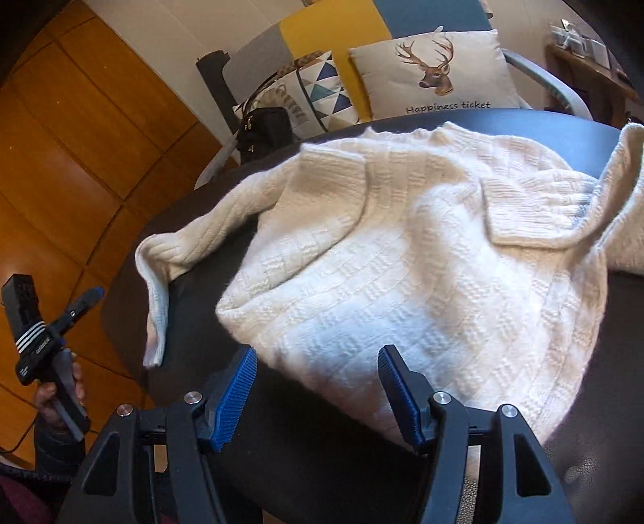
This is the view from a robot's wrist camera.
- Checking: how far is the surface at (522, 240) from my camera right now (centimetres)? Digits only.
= 14.5
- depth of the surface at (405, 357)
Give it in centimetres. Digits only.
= 13.1
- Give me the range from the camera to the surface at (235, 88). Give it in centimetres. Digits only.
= 85.2
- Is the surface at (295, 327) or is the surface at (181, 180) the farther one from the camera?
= surface at (181, 180)
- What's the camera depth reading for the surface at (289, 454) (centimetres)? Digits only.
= 16.1
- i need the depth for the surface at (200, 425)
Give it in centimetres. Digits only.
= 6.5
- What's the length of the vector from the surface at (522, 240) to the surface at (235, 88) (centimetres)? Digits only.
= 124.2
